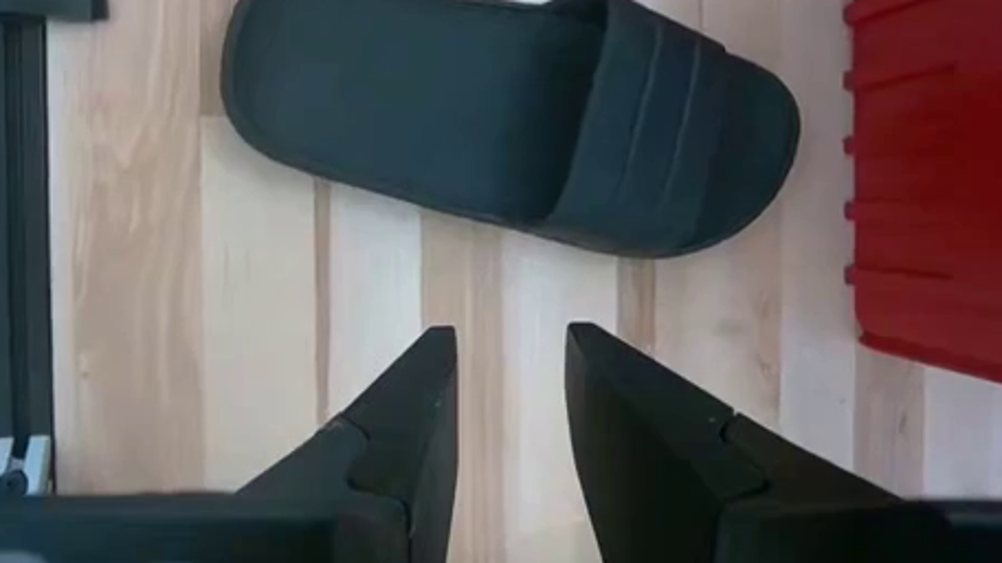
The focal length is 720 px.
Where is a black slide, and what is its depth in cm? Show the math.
Position in the image: (559, 119)
Edges: (229, 24), (789, 166)
Apparent size = √((789 − 229)² + (166 − 24)²) = 578 px
True size ≈ 23.8 cm
Depth = focal length × true size ÷ apparent size = 720 × 23.8 ÷ 578 = 29.6 cm
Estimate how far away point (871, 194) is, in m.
0.339
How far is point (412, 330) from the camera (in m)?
0.301
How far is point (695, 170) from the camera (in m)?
0.273
